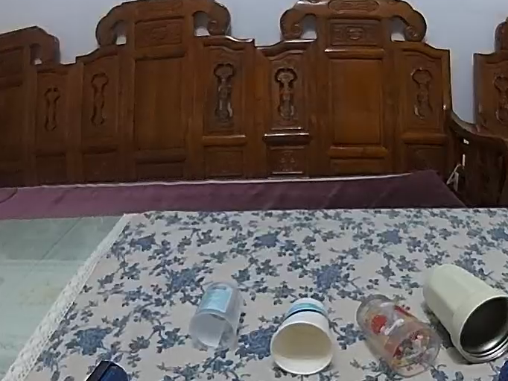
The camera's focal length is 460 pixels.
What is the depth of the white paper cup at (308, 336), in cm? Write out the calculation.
Physical size ≈ 6.6 cm
Edges: (272, 336), (331, 336)
Size in pixels = 331 - 272 = 59 px
Depth = focal length · physical size / size in pixels = 460 · 6.6 / 59 = 51.5 cm
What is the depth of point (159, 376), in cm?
49.8
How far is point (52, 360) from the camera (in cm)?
51.0
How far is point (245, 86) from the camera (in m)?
1.56
